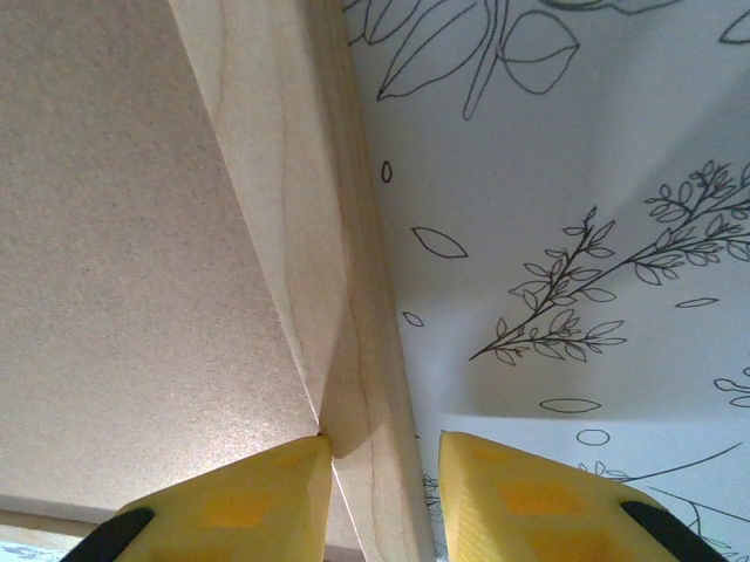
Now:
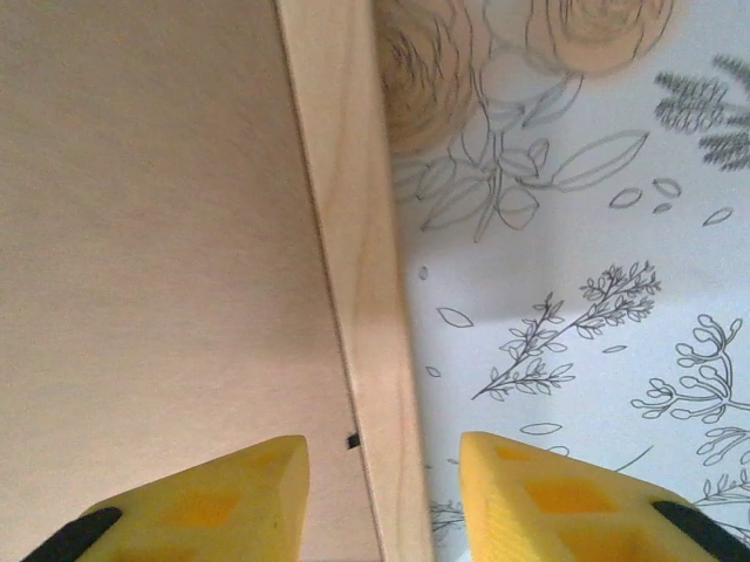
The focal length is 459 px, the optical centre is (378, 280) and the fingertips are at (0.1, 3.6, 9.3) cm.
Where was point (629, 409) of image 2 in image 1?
[711, 391]
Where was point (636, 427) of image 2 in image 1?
[719, 417]
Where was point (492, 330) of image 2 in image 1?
[498, 264]
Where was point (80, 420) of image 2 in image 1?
out of view
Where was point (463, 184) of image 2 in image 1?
[443, 11]
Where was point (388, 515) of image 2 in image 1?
[362, 503]
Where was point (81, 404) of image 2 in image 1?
out of view
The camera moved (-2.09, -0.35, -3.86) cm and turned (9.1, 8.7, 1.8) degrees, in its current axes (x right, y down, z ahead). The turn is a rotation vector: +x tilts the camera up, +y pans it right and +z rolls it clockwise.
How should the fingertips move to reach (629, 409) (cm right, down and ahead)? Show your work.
Match in image 1: (711, 391)
Lens distortion: small
Corrected for the turn = (711, 391) rotated by (-9.1, -8.7, -1.8) degrees = (631, 448)
Parallax in y = 448 - 409 = 39 px
Pixels from centre = 448 - 280 = 168 px
Depth = (focal length * move down - pixels from centre * move ahead) / parallax = (459 * (-0.35) - 168 * (-3.86)) / 39 = (-160.65 - (-648.48)) / 39 = 487.83 / 39 = 12.5 cm
Right of the camera = (x - centre x) * depth / focal length = (629 - 378) * 12.5 / 459 = 6.8 cm
Down from the camera = (y - centre y) * depth / focal length = (409 - 280) * 12.5 / 459 = 3.5 cm
Offset = (right, down, depth) - fingertips = (6.8, 3.5, 12.5) - (0.1, 3.6, 9.3) = (6.7, -0.1, 3.2) cm
Between the fingers? no
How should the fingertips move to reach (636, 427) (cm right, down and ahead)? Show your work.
Match in image 1: (719, 417)
Lens distortion: small
Corrected for the turn = (719, 417) rotated by (-9.1, -8.7, -1.8) degrees = (641, 474)
Parallax in y = 474 - 427 = 47 px
Pixels from centre = 474 - 280 = 194 px
Depth = (focal length * move down - pixels from centre * move ahead) / parallax = (459 * (-0.35) - 194 * (-3.86)) / 47 = (-160.65 - (-748.84)) / 47 = 588.19 / 47 = 12.5 cm
Right of the camera = (x - centre x) * depth / focal length = (636 - 378) * 12.5 / 459 = 7.0 cm
Down from the camera = (y - centre y) * depth / focal length = (427 - 280) * 12.5 / 459 = 4.0 cm
Offset = (right, down, depth) - fingertips = (7.0, 4.0, 12.5) - (0.1, 3.6, 9.3) = (6.9, 0.4, 3.2) cm
Between the fingers? no
